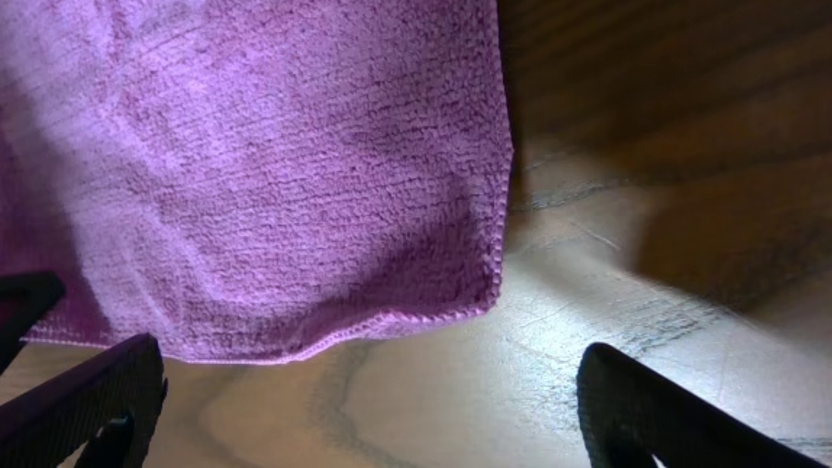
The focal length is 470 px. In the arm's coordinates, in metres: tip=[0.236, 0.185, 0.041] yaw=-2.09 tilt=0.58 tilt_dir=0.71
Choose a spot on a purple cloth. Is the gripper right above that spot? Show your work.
Purple cloth: at (241, 100)
Where the gripper would land: (451, 296)
Gap right in the image ≈ -0.083 m
Gap up in the image ≈ 0.053 m
Image right, in the arm's axes = (cos(yaw), sin(yaw)) = (cos(-2.09), sin(-2.09)) = (-0.496, -0.868)
Image up, in the arm's axes = (-sin(yaw), cos(yaw)) = (0.868, -0.496)
Move = gap right × image right + gap up × image up = -0.083 × (-0.496, -0.868) + 0.053 × (0.868, -0.496) = (0.087, 0.046) m
New position = tip + move = (0.236, 0.185) + (0.087, 0.046) = (0.323, 0.231) m
Length of the move = √(0.087² + 0.046²) = 0.098 m
Lined up (within 0.02 m)? 0.098 ≥ 0.02, so no
